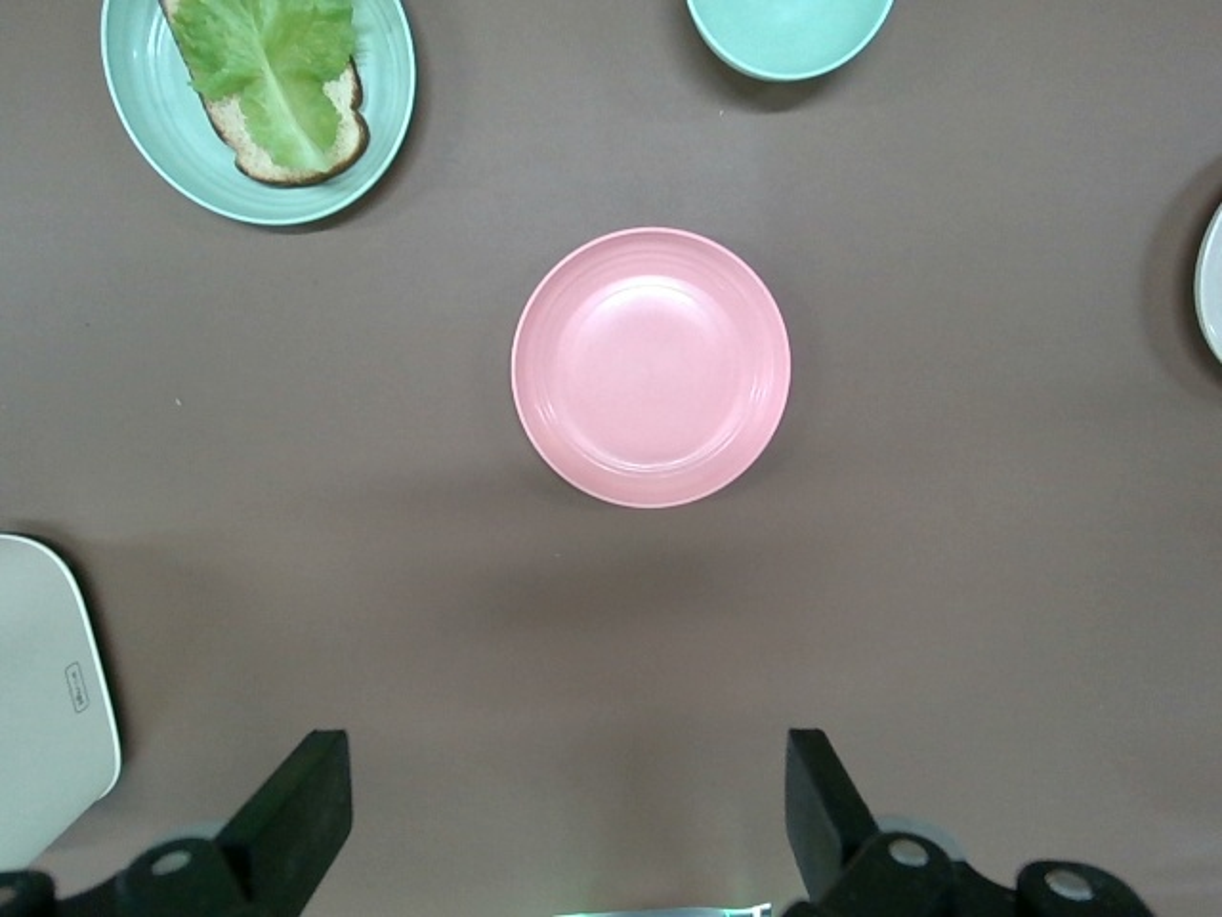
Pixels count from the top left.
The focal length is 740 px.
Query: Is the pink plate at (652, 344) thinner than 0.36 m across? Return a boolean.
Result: true
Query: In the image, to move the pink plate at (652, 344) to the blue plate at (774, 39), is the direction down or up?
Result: up
